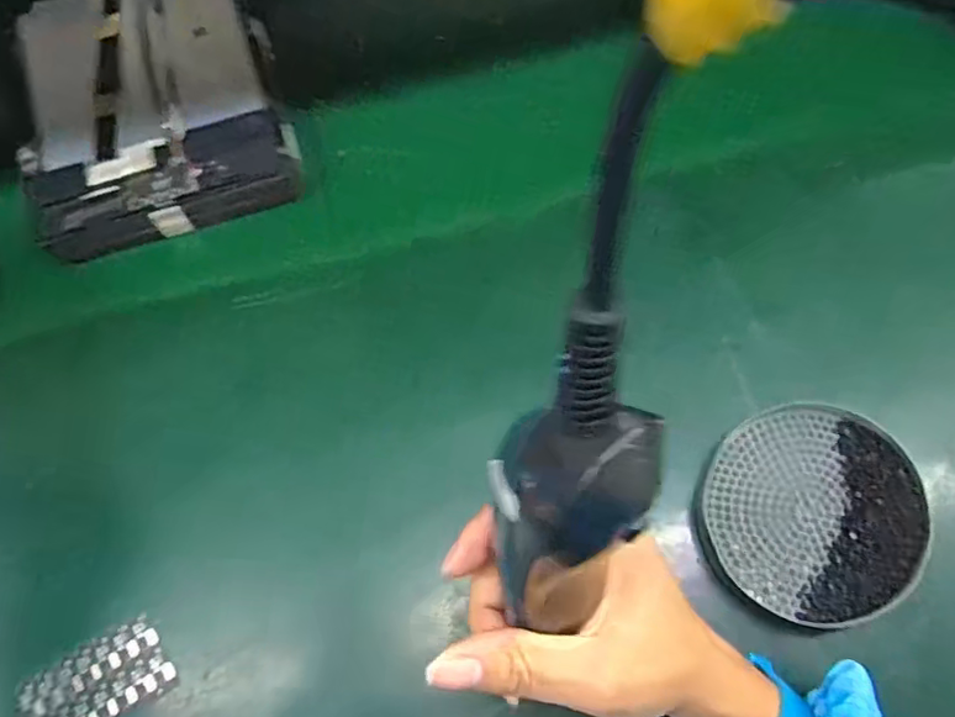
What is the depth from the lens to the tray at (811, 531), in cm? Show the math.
Edges: (691, 516), (931, 516)
Real span parallel to the image plane ≈ 12.4 cm
Apparent span = 931 − 691 = 240 px
Focal length ≈ 700 px
Depth = focal length × real span ÷ apparent span = 700 × 12.4 ÷ 240 = 36.2 cm
